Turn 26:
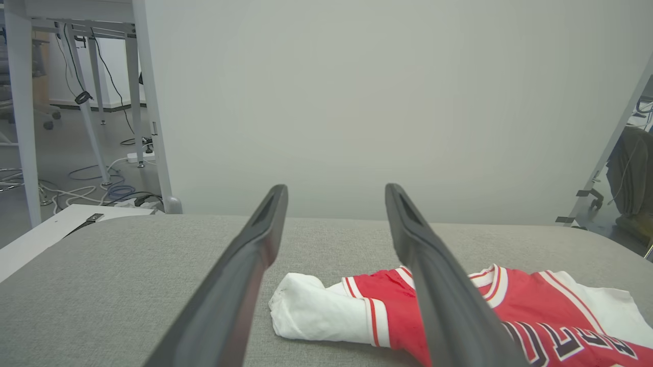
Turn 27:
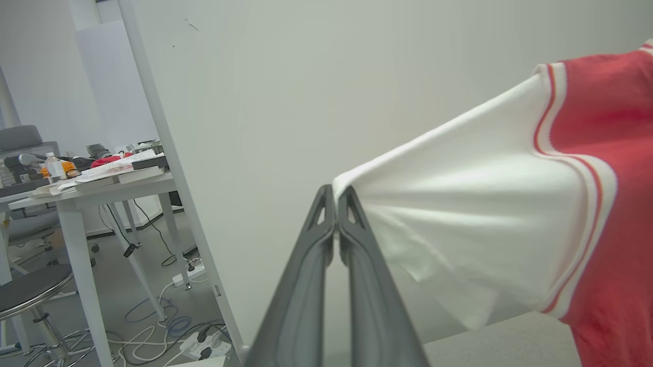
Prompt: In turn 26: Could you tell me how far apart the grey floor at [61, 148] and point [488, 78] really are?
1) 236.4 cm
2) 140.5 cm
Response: 1)

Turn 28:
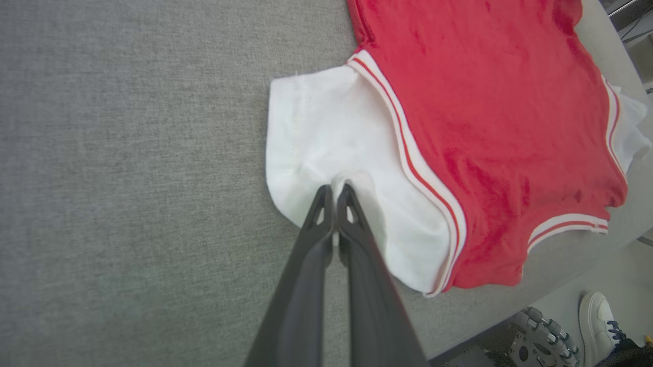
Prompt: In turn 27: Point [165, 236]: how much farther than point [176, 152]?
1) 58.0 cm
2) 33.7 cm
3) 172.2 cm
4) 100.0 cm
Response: 3)

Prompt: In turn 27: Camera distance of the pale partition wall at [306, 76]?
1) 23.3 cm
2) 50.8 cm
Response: 2)

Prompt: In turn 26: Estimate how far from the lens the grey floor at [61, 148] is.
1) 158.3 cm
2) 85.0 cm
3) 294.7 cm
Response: 1)

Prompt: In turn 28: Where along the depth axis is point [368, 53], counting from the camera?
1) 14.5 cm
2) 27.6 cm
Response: 1)

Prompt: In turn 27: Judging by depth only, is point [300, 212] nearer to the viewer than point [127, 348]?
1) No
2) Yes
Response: 2)

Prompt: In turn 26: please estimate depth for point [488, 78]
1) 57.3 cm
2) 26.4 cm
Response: 1)

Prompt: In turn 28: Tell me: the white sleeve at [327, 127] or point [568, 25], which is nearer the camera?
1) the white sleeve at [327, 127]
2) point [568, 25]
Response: 1)

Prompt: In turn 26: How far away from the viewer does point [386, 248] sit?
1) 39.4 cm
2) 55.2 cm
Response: 1)

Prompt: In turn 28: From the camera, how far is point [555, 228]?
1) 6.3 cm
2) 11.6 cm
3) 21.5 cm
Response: 3)

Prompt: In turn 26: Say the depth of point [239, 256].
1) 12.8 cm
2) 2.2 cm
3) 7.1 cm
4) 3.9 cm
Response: 3)

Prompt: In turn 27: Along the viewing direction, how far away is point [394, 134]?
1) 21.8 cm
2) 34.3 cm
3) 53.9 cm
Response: 3)

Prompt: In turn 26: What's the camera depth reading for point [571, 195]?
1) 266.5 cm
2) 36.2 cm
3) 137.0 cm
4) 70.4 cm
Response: 4)

